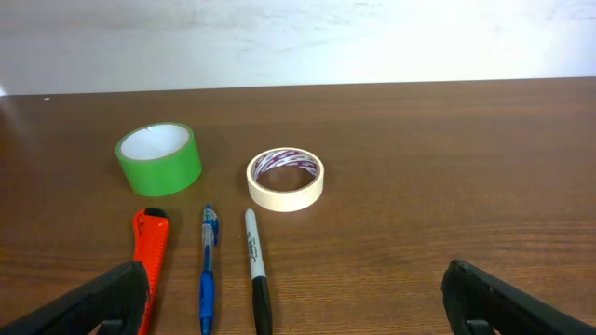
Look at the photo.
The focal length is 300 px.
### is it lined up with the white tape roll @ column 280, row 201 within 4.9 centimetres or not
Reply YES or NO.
NO

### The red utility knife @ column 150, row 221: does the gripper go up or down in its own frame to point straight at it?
down

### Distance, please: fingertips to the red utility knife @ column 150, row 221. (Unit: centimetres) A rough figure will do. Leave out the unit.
26

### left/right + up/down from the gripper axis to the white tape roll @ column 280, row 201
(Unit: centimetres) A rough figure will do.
left 2; down 10

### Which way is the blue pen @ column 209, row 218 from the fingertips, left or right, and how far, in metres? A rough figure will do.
left 0.09

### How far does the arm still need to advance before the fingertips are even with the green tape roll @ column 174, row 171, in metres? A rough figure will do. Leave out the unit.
0.23

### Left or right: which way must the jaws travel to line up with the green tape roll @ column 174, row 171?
left

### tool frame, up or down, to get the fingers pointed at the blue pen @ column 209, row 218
down

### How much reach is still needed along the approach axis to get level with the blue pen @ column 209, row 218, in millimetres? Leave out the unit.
190

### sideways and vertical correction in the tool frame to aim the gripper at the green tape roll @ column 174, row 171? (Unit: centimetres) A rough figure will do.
left 14; down 8

